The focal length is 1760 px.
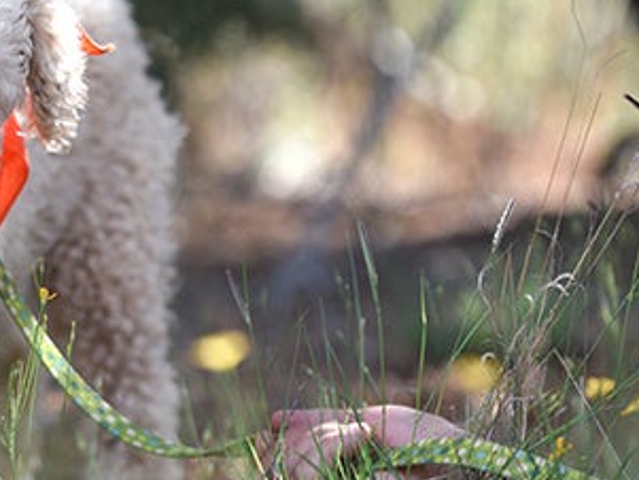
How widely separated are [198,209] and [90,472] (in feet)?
13.2

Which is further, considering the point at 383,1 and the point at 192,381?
the point at 383,1

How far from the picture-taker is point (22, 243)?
3736 mm

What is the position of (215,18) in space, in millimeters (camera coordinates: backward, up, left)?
(-5880, 746, 349)

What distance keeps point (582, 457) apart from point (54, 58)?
3.88ft

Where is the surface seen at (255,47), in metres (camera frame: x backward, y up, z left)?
(-6.50, 0.71, 0.24)

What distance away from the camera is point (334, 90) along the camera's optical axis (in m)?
8.23

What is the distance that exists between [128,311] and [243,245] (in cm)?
333

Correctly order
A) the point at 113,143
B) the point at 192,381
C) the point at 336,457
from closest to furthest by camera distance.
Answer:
the point at 336,457 → the point at 113,143 → the point at 192,381

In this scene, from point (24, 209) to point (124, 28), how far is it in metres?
0.68

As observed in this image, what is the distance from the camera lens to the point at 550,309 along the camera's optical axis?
2943 millimetres

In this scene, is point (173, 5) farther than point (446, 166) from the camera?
No

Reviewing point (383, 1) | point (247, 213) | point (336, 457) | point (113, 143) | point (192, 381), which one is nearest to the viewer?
point (336, 457)

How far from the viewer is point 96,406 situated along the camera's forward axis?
9.86 ft

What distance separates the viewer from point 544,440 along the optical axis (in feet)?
9.09

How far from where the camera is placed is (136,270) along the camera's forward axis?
4238 millimetres

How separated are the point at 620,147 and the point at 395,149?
2.51 metres

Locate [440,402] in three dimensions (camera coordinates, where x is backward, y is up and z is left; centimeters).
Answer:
(-318, -29, -22)

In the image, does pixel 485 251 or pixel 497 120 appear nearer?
pixel 485 251

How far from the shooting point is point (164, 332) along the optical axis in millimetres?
4345

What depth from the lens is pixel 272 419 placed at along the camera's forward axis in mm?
2933

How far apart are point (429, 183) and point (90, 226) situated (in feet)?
15.8

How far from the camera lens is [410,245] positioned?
7274 millimetres
